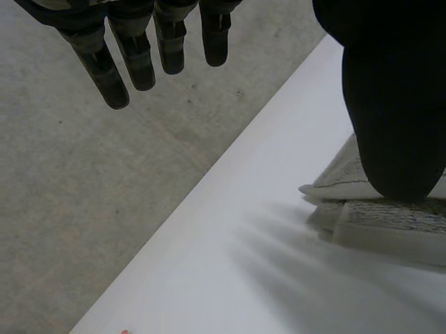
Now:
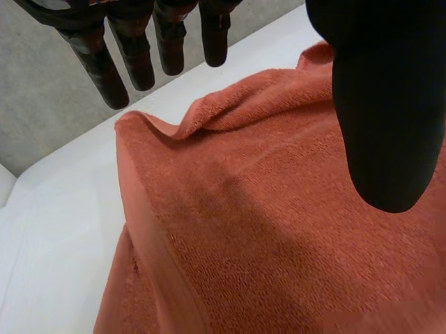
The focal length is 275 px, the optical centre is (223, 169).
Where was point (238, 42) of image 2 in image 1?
[220, 157]
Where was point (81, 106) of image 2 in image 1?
[87, 277]
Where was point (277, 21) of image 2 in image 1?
[250, 124]
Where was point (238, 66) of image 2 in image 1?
[215, 199]
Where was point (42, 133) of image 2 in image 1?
[56, 317]
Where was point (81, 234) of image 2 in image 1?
out of view
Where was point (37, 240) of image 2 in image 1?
out of view
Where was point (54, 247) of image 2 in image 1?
out of view
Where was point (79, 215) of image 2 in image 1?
out of view
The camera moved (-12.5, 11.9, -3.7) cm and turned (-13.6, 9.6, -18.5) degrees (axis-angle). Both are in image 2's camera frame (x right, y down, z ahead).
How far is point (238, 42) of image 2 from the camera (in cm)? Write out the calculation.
Same point in image 1: (220, 157)
Lens distortion: small
With the camera's turn undone = (220, 157) rotated by (13.6, -9.6, 18.5) degrees = (188, 82)
Disparity in x = 188 - 238 = -50 px
Pixels from centre = 188 - 223 = -35 px
Depth = (focal length * move right - pixels from centre * move ahead) / disparity = (275 * (-12.5) - (-35) * (-3.7)) / (-50) = (-3437.5 - 129.5) / (-50) = -3567 / (-50) = 71.3 cm
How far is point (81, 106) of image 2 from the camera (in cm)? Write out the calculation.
Same point in image 1: (87, 277)
Lens distortion: small
With the camera's turn undone = (87, 277) rotated by (13.6, -9.6, 18.5) degrees = (13, 157)
Disparity in x = 13 - 81 = -68 px
Pixels from centre = 13 - 223 = -210 px
Depth = (focal length * move right - pixels from centre * move ahead) / disparity = (275 * (-12.5) - (-210) * (-3.7)) / (-68) = (-3437.5 - 777) / (-68) = -4214.5 / (-68) = 62.0 cm
